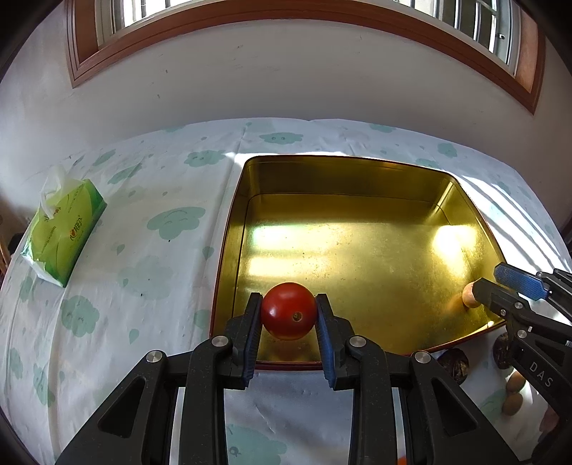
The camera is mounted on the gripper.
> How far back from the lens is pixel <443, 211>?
217 mm.
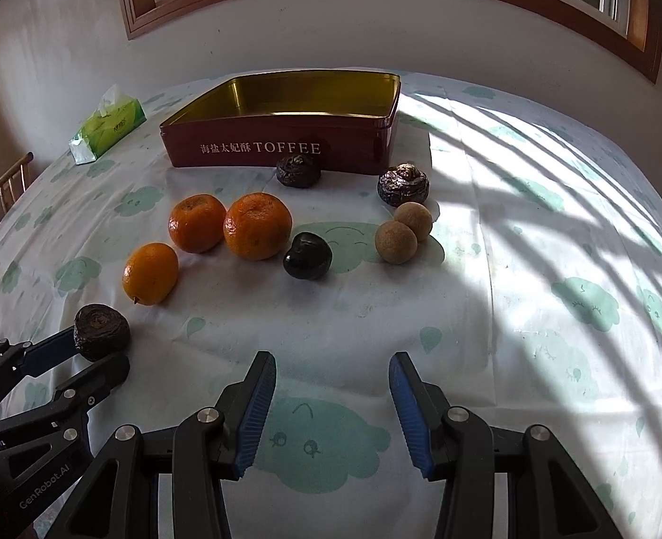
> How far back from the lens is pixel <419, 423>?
73 mm.
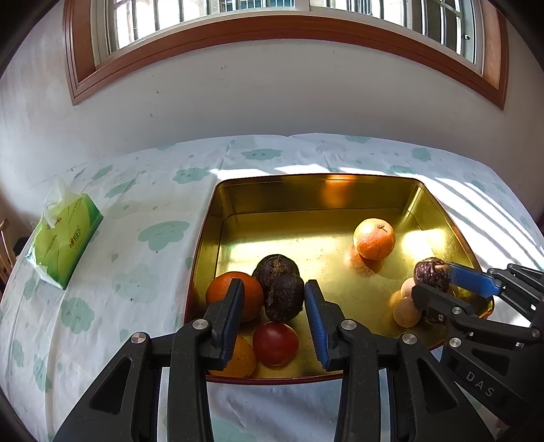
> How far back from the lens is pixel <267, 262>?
162 mm.
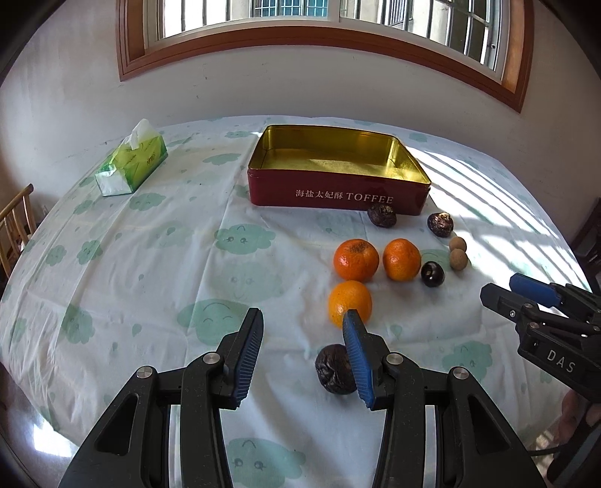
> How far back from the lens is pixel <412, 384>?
60 mm.
